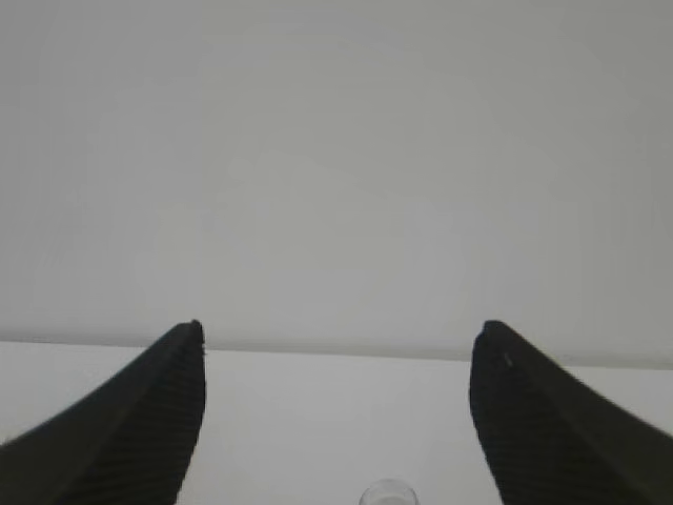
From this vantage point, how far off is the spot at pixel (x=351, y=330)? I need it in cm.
62.3
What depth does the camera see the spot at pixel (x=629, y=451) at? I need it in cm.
7.0
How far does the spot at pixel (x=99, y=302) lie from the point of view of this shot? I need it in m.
0.670
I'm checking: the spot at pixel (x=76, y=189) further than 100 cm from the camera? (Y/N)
N
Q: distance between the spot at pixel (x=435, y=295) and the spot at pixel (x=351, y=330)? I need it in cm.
11.3
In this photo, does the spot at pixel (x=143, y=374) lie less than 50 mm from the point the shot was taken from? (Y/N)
N
